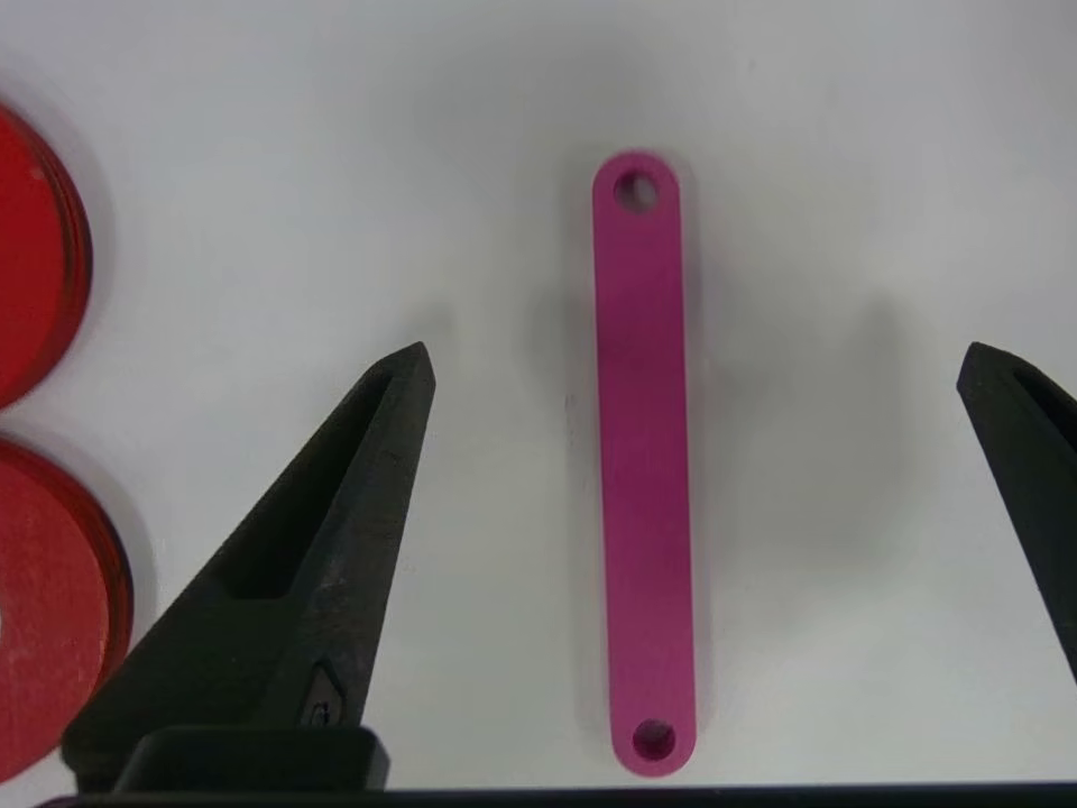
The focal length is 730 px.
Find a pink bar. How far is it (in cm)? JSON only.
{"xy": [641, 461], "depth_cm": 14.9}
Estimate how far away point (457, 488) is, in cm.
15.3
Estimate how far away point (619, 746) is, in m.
0.150
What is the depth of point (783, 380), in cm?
15.6
